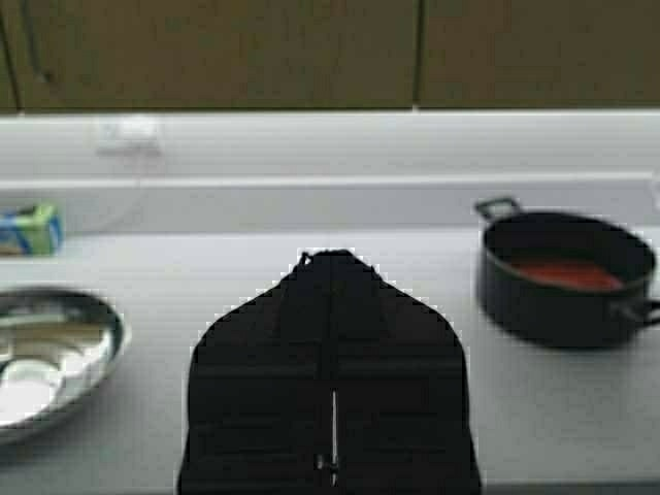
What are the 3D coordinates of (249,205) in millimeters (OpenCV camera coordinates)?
(-172, -35, 1031)

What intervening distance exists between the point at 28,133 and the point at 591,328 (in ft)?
2.76

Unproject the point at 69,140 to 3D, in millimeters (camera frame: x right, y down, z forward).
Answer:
(-435, -131, 989)

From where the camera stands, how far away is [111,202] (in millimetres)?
1033

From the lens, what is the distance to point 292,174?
3.311 ft

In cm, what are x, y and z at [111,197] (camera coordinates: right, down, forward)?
(-38.6, -4.8, 103.0)

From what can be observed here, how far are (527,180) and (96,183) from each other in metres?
0.66

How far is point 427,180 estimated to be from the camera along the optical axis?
39.75 inches

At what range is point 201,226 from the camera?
3.442 feet

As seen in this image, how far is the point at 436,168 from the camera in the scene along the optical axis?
1.00m

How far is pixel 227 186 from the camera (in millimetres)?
1015

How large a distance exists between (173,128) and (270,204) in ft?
0.60

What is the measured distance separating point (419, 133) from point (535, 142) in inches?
6.86

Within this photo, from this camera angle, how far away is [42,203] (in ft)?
3.39

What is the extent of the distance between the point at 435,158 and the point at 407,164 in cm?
4.3

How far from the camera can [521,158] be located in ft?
3.26

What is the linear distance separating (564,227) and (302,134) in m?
0.41

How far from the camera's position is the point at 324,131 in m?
0.98
